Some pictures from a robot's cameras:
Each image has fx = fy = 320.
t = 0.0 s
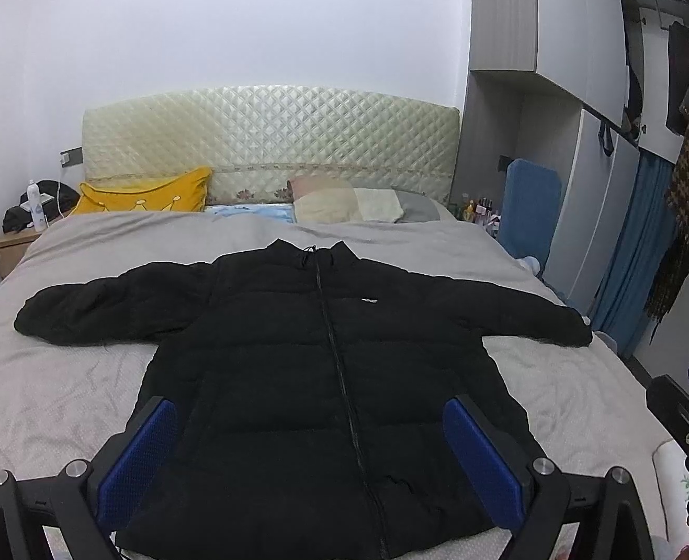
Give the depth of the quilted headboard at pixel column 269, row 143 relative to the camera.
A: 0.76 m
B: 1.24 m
B

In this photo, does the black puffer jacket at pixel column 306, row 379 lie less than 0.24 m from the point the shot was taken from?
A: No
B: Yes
A

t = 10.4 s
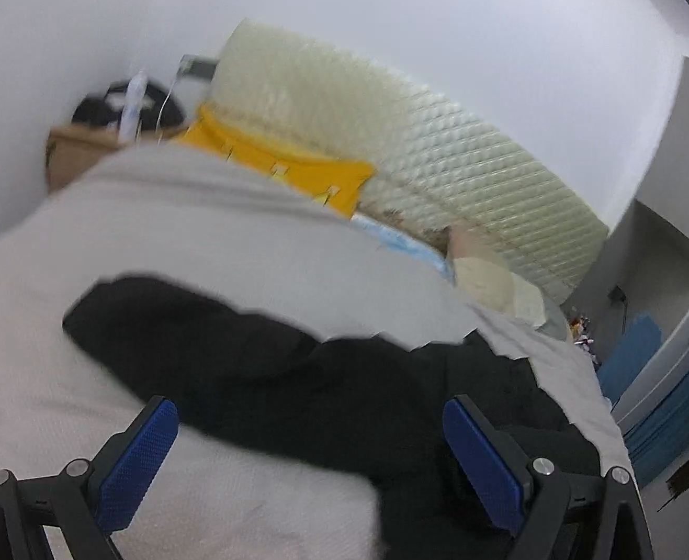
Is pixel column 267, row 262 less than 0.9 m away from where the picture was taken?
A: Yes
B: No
A

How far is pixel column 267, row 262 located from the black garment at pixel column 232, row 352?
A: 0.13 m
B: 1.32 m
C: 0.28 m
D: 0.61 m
C

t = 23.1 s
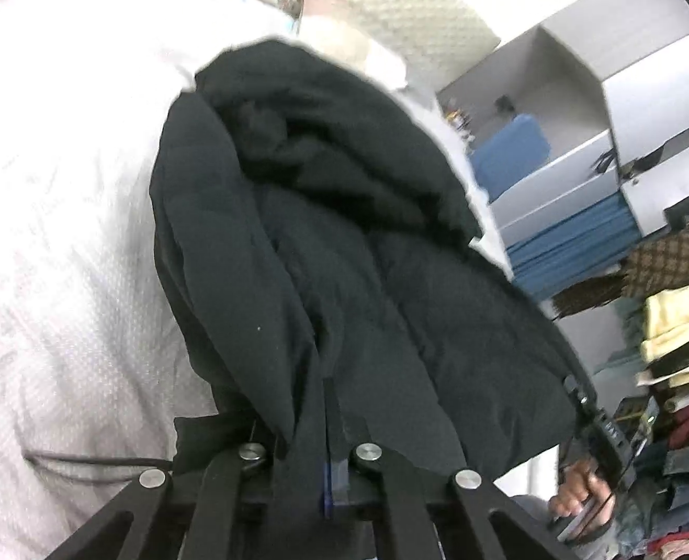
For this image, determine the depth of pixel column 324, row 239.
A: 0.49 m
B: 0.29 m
B

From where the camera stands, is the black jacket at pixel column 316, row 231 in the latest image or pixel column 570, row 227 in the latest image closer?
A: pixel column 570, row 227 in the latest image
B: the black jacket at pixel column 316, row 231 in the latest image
B

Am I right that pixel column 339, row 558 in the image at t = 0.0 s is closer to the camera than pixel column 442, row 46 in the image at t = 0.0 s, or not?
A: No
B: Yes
B

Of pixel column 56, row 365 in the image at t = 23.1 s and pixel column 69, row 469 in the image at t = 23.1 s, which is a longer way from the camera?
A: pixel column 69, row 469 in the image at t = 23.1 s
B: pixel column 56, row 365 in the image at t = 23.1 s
B

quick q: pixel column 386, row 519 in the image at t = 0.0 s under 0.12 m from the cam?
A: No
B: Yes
A

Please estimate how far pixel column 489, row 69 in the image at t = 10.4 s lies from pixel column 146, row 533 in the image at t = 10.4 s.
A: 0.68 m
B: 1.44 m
B

